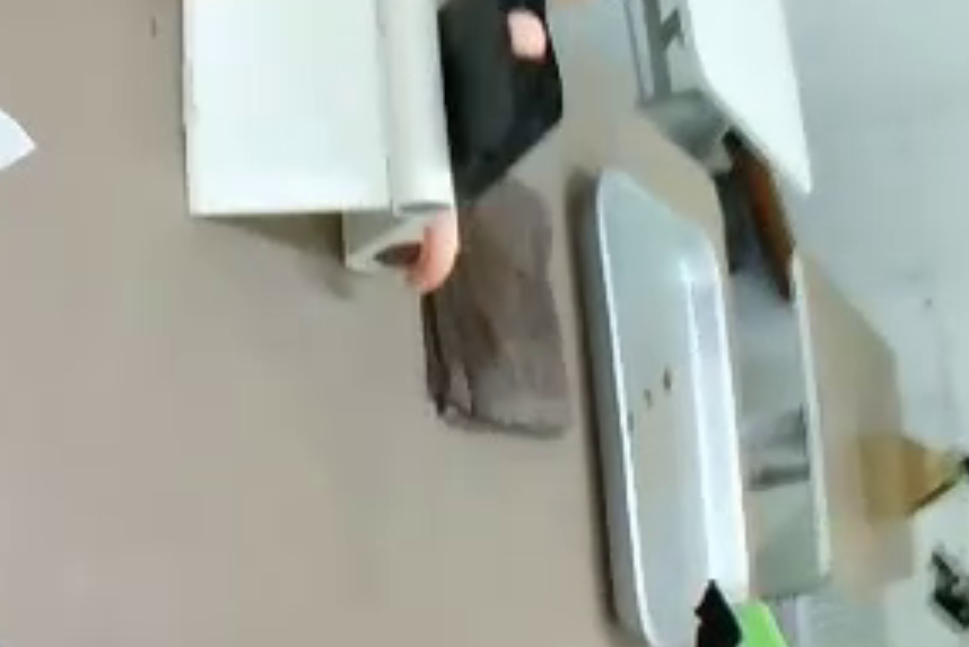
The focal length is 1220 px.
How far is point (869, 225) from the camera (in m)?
4.07
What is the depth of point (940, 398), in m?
3.82
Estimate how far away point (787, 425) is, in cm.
230.4
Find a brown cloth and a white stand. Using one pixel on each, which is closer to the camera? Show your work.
Brown cloth: at (496, 367), depth ≈ 70.4 cm
White stand: at (316, 113), depth ≈ 51.8 cm
Comparison: 51.8 < 70.4
Closer: white stand
